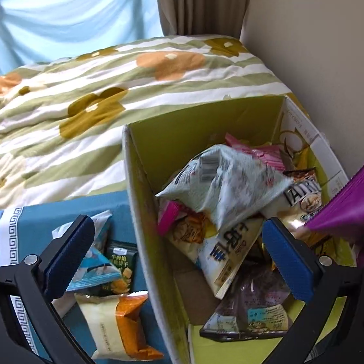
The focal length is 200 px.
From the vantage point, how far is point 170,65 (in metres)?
0.78

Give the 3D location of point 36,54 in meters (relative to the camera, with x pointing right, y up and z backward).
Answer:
(-1.001, 0.839, -0.877)

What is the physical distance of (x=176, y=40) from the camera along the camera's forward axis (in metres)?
0.95

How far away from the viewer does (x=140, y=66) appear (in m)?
0.76

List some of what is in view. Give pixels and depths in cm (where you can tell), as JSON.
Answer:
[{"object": "yellow-green box", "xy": [144, 170]}, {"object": "grey-green snack bag", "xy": [225, 187], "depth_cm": 20.1}, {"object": "blue-clothed desk", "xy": [40, 222], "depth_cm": 32.1}, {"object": "flowered bed quilt", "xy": [82, 99], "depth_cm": 70.8}]

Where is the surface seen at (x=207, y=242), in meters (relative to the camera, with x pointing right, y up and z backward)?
(0.031, -0.073, -0.231)

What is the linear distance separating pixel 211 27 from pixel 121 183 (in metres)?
1.17

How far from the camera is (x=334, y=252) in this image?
231mm

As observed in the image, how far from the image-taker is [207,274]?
0.21 meters

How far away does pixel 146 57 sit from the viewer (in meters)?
0.79

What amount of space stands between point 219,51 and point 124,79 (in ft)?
1.76

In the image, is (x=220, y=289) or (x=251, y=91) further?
(x=251, y=91)

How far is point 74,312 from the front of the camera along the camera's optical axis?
0.25 metres

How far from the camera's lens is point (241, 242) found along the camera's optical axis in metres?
0.22

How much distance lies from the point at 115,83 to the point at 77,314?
813 mm

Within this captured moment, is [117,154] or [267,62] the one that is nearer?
[117,154]

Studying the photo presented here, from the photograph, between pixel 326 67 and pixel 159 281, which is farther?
pixel 326 67

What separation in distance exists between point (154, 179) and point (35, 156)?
0.60 m
